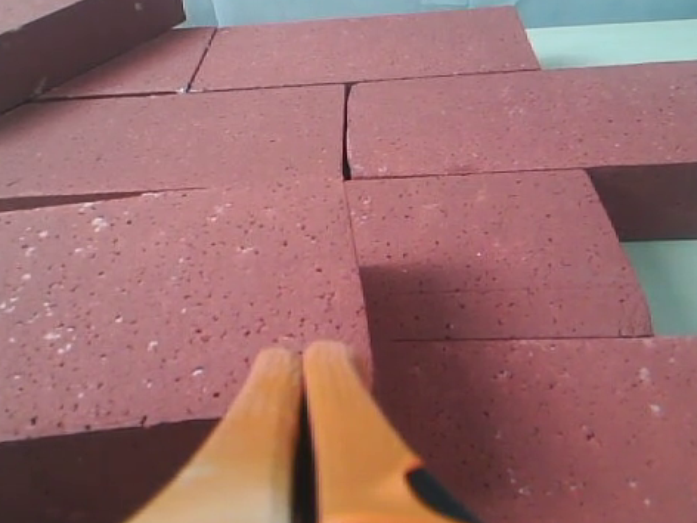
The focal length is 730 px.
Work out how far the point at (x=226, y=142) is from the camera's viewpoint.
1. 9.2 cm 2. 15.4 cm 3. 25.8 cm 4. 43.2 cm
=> 4
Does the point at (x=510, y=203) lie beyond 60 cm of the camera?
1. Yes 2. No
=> 2
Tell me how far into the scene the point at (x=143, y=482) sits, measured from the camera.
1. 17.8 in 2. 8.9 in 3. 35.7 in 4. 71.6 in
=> 2
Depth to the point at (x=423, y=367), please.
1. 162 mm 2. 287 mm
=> 2
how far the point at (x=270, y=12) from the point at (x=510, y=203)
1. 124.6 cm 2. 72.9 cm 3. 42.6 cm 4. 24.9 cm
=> 3
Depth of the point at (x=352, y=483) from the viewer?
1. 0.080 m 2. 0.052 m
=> 1
